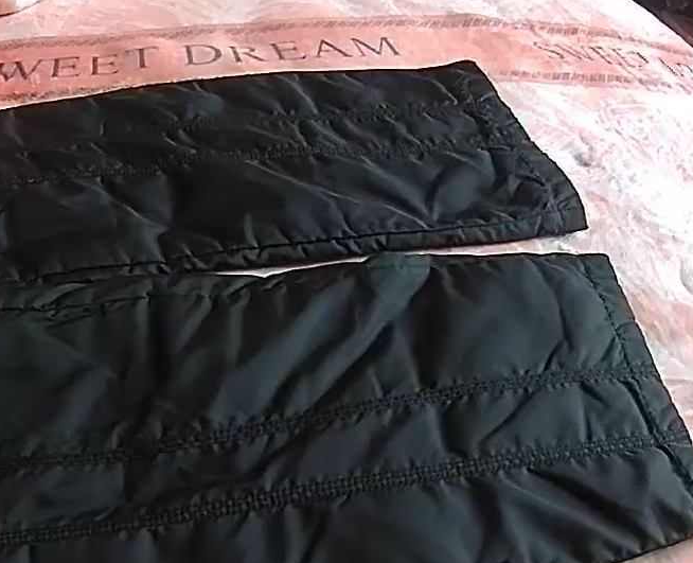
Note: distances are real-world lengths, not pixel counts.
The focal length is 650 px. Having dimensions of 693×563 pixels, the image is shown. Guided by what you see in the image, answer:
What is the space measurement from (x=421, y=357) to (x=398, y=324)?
0.94 inches

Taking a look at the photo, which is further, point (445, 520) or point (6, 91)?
point (6, 91)

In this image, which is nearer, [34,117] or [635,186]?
[34,117]

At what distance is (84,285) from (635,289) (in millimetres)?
360

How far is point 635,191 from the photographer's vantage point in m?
0.511

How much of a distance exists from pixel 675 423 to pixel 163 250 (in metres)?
0.319

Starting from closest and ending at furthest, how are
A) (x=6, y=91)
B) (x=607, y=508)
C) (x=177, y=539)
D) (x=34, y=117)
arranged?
(x=177, y=539), (x=607, y=508), (x=34, y=117), (x=6, y=91)

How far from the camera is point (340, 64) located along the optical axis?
573mm

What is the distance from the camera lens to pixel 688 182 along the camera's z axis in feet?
1.794

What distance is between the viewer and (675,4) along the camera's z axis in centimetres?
210.1

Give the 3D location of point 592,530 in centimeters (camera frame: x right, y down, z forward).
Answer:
(12.4, 11.3, 28.3)

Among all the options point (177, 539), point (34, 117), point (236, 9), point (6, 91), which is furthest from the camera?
point (236, 9)

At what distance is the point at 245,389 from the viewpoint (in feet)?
1.040

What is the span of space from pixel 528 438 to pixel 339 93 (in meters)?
0.310

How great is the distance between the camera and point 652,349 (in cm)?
39.2

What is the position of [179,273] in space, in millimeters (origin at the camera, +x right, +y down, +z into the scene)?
(-95, -6, 366)

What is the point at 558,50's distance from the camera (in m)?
0.679

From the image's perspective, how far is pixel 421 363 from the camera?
0.341 meters

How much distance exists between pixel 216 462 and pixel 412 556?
0.331 feet

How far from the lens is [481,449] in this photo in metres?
0.308

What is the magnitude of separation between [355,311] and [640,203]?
0.294 metres

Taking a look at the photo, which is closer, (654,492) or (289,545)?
(289,545)

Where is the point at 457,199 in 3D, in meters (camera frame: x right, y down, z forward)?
(0.078, -0.057, 0.447)
